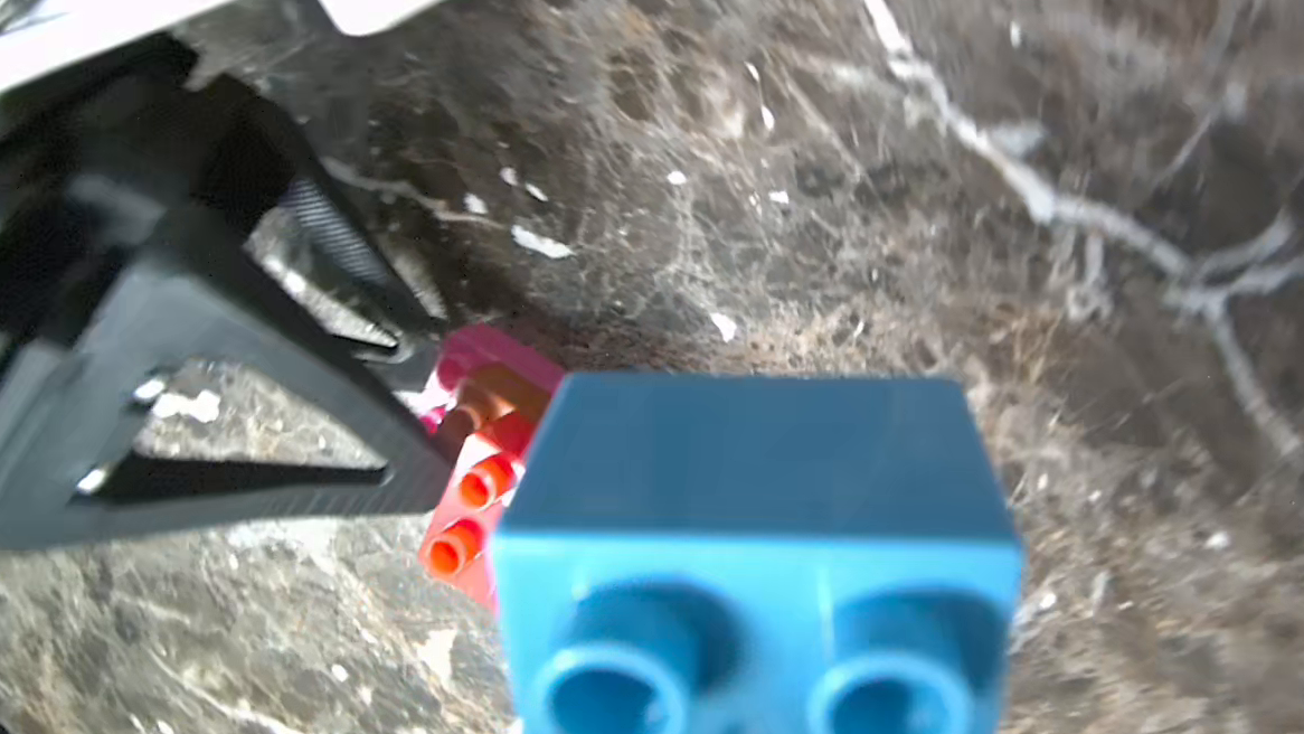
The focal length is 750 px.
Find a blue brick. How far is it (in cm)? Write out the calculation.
Pixel: (757, 554)
Edge pixels: (507, 654), (1006, 663)
Size in pixels = √((1006 − 507)² + (663 − 654)²) = 499 px
Actual size ≈ 3.2 cm
Depth = focal length × actual size / size in pixels = 750 × 3.2 / 499 = 4.8 cm
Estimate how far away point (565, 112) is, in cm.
21.5
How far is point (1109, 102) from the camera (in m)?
0.19
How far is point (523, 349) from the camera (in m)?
0.21
